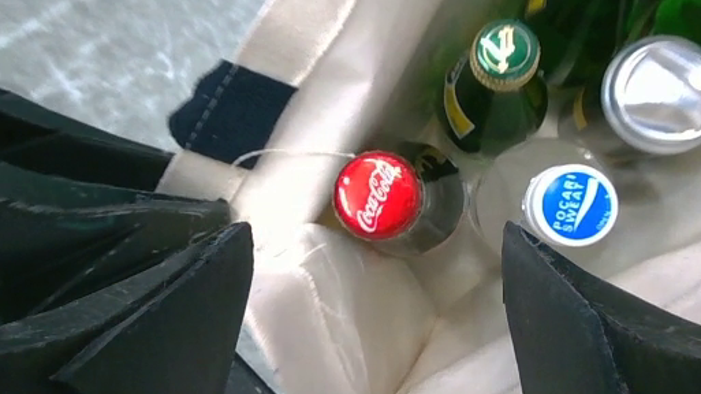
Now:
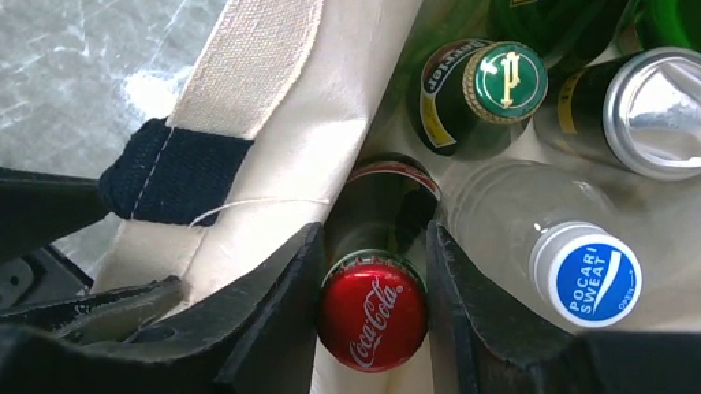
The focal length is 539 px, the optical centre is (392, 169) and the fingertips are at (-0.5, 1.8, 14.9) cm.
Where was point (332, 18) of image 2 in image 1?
out of view
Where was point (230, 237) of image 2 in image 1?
[264, 182]
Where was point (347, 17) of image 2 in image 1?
out of view
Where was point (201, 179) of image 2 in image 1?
[250, 117]
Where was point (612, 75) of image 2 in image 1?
[609, 62]
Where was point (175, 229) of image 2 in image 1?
[221, 166]
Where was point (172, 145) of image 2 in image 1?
[233, 80]
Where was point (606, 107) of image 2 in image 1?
[603, 89]
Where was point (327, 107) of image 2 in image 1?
[358, 65]
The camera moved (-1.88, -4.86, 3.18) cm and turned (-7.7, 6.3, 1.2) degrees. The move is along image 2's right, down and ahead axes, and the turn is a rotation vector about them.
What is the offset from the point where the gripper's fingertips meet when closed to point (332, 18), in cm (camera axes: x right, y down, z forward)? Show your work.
Match in image 1: out of view, so can't triangulate
Depth by eye: about 15.3 cm
Right of the camera = (x - centre x) * depth / focal length = (332 - 392) * 15.3 / 539 = -1.7 cm
Down from the camera = (y - centre y) * depth / focal length = (18 - 169) * 15.3 / 539 = -4.3 cm
Offset = (right, down, depth) - fingertips = (-1.7, -4.3, 15.3) - (-0.5, 1.8, 14.9) = (-1.2, -6.1, 0.4) cm
Would the fingertips close on that exact spot? no
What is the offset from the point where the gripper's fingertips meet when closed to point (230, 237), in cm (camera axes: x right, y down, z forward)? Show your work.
Match in image 1: (264, 182)
Lens distortion: small
With the camera's turn undone = (264, 182) rotated by (7.7, -6.3, -1.2) degrees = (198, 112)
Disparity in y = 112 - 237 = -125 px
Pixels from centre = 112 - 169 = -57 px
Depth = (focal length * move down - pixels from centre * move ahead) / disparity = (539 * (-4.86) - (-57) * 3.18) / (-125) = (-2619.54 - (-181.26)) / (-125) = -2438.28 / (-125) = 19.5 cm
Right of the camera = (x - centre x) * depth / focal length = (230 - 392) * 19.5 / 539 = -5.9 cm
Down from the camera = (y - centre y) * depth / focal length = (237 - 169) * 19.5 / 539 = 2.5 cm
Offset = (right, down, depth) - fingertips = (-5.9, 2.5, 19.5) - (-0.5, 1.8, 14.9) = (-5.4, 0.7, 4.6) cm
Would the fingertips close on that exact spot? no
